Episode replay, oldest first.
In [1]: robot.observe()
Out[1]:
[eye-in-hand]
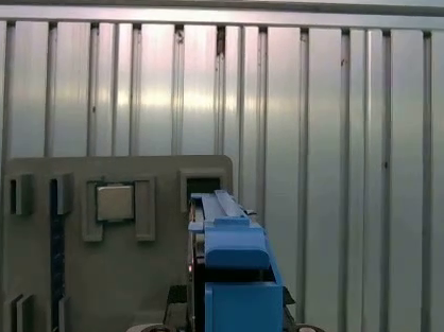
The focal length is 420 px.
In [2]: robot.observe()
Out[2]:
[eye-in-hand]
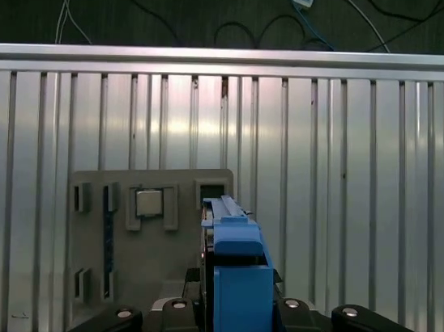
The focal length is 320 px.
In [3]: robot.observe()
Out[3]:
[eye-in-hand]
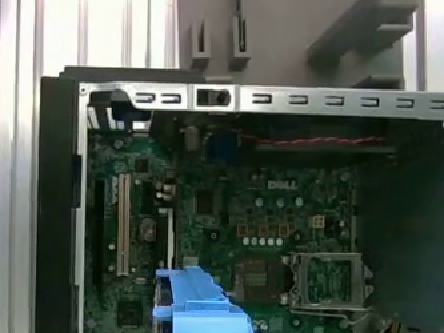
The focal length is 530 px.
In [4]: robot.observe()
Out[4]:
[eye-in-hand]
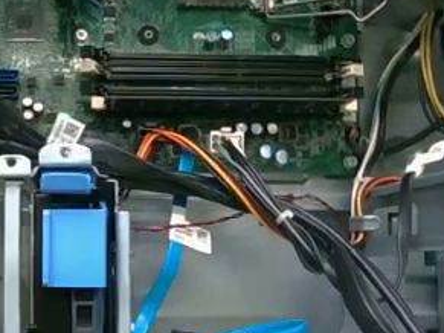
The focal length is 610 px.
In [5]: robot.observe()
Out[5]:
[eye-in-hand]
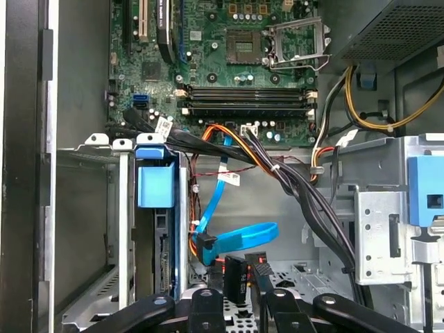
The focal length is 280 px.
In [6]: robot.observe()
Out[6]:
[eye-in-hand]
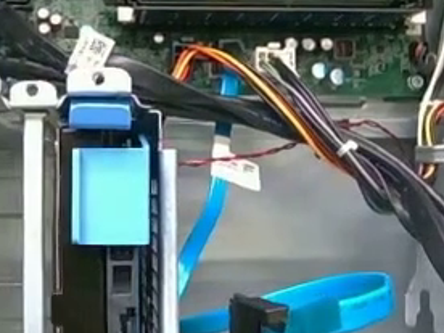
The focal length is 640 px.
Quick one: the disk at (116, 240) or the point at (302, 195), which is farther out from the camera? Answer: the point at (302, 195)
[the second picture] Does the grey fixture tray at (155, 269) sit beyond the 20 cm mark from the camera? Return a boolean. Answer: true
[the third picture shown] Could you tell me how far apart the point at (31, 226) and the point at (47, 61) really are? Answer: ~15.1 cm
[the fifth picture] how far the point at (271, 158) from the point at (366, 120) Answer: ~15.6 cm
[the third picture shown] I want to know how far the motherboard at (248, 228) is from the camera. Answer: ~46.8 cm
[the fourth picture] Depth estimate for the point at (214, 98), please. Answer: ~32.9 cm
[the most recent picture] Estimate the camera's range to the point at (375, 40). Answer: ~33.6 cm
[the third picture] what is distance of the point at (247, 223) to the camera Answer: ~46.8 cm
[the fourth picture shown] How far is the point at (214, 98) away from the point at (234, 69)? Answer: ~3.7 cm
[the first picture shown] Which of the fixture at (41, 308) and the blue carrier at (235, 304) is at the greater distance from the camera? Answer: the fixture
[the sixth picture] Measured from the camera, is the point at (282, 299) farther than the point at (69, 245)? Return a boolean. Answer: true
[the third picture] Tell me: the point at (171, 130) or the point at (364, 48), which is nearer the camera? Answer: the point at (171, 130)
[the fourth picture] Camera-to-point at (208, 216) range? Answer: ~32.1 cm
